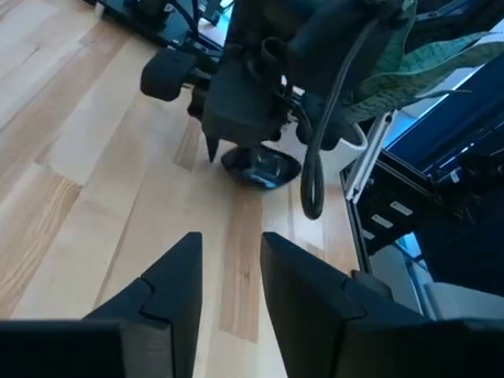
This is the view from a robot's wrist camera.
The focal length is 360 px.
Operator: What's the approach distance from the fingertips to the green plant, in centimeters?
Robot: Something like 29.1 cm.
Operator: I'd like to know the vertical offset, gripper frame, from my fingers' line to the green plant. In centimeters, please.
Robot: Around 4.3 cm up, I think.
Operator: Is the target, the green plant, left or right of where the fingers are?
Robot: Easy: right.
